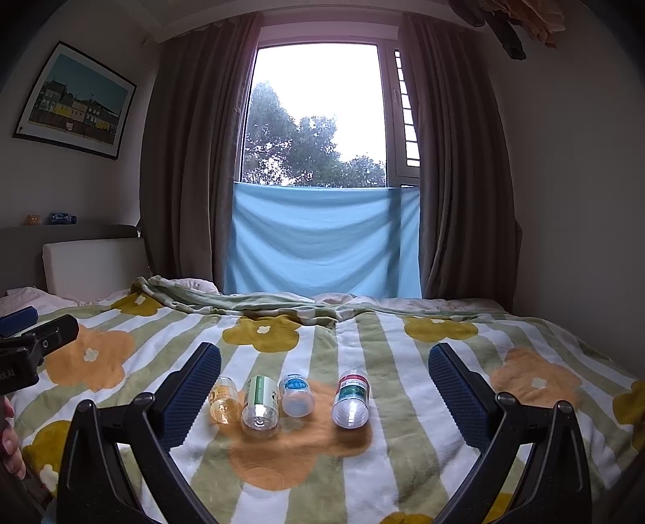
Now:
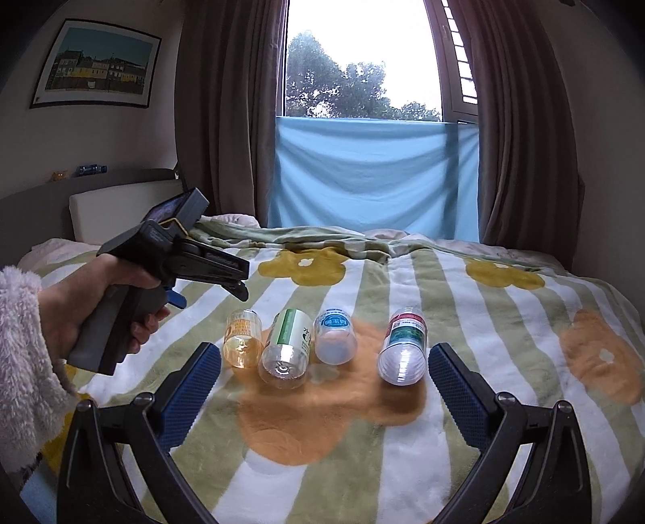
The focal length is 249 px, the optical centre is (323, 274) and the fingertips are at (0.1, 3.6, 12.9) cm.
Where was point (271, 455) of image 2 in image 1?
[261, 485]
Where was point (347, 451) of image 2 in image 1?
[318, 476]
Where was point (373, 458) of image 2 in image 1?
[337, 479]
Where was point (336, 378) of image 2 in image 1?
[301, 427]
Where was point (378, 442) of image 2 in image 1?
[340, 469]
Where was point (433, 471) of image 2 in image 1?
[383, 484]
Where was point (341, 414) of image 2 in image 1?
[309, 452]
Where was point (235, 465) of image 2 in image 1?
[236, 494]
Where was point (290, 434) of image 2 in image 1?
[273, 469]
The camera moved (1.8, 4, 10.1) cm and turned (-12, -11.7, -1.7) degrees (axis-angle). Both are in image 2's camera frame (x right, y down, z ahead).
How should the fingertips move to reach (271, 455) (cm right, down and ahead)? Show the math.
In image 1: (261, 485)
Lens distortion: too large to triangulate
Depth by eye: about 19.7 cm
Right of the camera: about -5.3 cm
Down from the camera: about 18.2 cm
Offset = (right, down, depth) - fingertips = (-5.3, 18.2, 19.7) - (0.1, 3.6, 12.9) = (-5.4, 14.6, 6.8) cm
Between the fingers? no
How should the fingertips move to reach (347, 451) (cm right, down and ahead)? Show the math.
In image 1: (318, 476)
Lens distortion: too large to triangulate
Depth by eye: about 19.8 cm
Right of the camera: about 2.3 cm
Down from the camera: about 17.4 cm
Offset = (right, down, depth) - fingertips = (2.3, 17.4, 19.8) - (0.1, 3.6, 12.9) = (2.2, 13.8, 6.9) cm
Between the fingers? no
